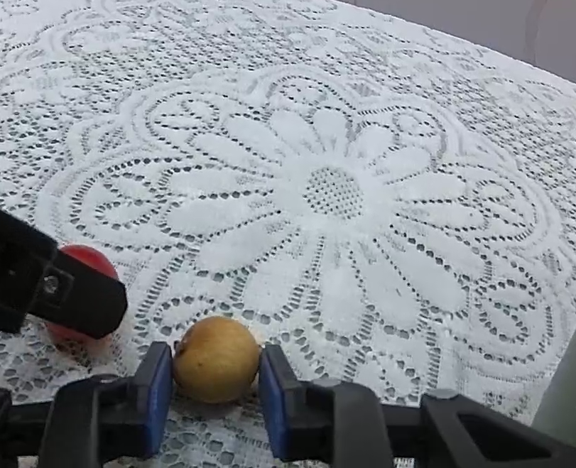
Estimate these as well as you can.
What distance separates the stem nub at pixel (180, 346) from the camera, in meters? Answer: 0.141 meters.
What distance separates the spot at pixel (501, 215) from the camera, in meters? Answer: 0.259 meters.
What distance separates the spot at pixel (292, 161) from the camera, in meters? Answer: 0.257 meters.
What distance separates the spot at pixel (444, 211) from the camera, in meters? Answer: 0.252 meters.
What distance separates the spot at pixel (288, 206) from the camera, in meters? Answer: 0.235 meters.
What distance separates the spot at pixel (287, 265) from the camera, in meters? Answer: 0.210 meters.
